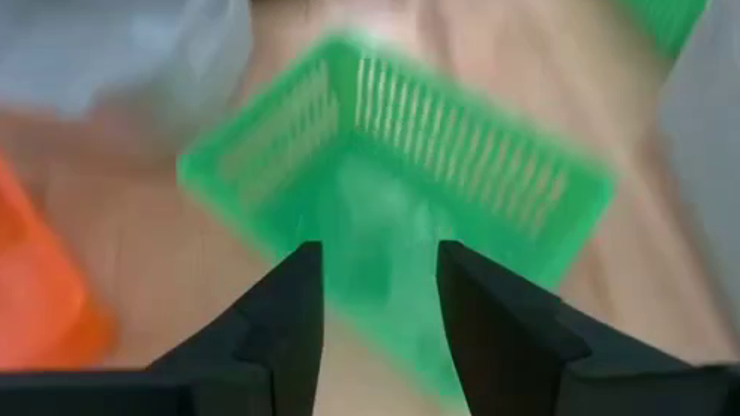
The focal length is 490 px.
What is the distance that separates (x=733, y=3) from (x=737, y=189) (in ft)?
0.284

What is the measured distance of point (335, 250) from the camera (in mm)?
248

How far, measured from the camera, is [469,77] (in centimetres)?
30.9

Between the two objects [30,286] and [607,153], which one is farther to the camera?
[607,153]

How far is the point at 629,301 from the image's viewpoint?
0.234 meters

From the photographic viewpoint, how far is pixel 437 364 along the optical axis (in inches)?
8.61

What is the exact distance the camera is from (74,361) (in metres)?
0.205

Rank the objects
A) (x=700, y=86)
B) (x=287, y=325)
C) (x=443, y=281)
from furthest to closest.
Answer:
(x=700, y=86) > (x=443, y=281) > (x=287, y=325)

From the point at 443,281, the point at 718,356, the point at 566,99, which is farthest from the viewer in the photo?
the point at 566,99

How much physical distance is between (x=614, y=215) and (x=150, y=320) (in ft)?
0.789

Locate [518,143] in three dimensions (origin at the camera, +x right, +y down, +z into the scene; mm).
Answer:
(65, -29, 217)

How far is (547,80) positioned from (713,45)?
8.6 centimetres

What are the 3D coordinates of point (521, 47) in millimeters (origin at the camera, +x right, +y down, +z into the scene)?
(99, -106, 320)

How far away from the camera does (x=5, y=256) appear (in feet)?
0.819

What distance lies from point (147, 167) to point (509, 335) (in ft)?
0.827

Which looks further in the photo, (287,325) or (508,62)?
(508,62)

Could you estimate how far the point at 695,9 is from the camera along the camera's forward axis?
0.276 m

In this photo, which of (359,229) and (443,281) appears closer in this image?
(443,281)

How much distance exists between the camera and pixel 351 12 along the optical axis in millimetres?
344

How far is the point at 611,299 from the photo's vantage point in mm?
235

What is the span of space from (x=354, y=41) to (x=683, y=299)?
0.197 meters

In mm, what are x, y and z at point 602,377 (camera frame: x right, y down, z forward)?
(26, 19, 57)

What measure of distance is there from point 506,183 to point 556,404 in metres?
0.177
